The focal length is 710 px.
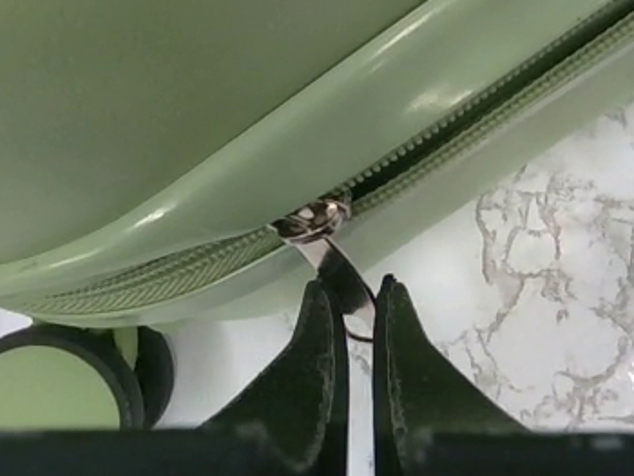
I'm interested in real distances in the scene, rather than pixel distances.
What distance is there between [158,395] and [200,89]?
0.163 metres

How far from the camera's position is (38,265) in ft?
0.395

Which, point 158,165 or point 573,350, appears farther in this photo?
point 573,350

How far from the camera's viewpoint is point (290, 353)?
10.5cm

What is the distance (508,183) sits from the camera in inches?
9.47

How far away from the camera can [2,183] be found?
10.3 cm

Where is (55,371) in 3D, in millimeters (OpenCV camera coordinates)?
(-75, 38, 213)

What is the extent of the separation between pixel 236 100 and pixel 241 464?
0.244ft

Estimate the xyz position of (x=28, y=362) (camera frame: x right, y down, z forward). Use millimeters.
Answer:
(-84, 36, 216)

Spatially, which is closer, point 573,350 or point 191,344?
point 573,350

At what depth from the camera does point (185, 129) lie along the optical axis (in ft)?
0.347

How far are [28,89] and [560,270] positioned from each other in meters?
0.184

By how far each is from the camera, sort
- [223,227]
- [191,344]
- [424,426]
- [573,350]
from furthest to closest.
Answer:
[191,344], [573,350], [223,227], [424,426]

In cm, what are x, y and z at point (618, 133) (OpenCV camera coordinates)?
(10.3, -3.6, 23.3)

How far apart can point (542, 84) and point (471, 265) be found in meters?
0.124

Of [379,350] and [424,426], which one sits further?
[379,350]

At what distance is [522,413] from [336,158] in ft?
0.475

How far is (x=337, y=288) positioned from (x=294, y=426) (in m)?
0.061

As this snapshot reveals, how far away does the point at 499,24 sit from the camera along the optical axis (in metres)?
0.100

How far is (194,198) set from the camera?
0.114 metres

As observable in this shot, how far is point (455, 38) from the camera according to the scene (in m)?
0.100

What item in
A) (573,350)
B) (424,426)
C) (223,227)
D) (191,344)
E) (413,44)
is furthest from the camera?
(191,344)

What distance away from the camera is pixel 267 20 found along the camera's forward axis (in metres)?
0.094
